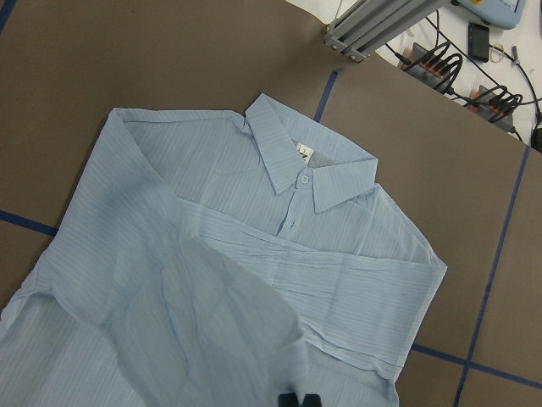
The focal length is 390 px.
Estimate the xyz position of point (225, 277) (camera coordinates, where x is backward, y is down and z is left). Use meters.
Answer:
(-0.302, 0.055, 0.035)

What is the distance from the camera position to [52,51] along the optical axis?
0.453 m

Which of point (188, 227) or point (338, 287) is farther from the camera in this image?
point (338, 287)

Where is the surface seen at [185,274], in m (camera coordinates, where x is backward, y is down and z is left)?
(-0.352, 0.061, 0.077)

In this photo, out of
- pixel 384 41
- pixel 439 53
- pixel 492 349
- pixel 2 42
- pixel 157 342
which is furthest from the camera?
pixel 439 53

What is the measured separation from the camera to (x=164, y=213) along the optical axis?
47.8cm

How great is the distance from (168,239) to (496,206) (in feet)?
1.832

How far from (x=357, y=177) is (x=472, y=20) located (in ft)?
1.605

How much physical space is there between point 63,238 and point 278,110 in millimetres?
312

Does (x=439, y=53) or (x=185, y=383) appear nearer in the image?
(x=185, y=383)

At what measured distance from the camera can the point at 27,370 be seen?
43.6 centimetres

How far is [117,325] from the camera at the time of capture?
41.2 centimetres

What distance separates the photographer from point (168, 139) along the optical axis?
49.5 centimetres

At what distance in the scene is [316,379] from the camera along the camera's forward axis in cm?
55.0

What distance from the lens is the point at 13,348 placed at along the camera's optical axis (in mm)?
432

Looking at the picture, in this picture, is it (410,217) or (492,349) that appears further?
(492,349)

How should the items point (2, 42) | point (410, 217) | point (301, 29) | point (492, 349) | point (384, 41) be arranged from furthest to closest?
point (492, 349), point (410, 217), point (301, 29), point (384, 41), point (2, 42)

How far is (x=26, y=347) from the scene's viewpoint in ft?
1.430

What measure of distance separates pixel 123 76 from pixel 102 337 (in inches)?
12.25

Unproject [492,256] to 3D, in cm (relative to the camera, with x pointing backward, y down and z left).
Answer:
(-67.3, 8.7, -37.8)

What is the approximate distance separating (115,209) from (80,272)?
8.2 centimetres

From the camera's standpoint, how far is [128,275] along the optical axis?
0.445 metres

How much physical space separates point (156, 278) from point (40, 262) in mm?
147
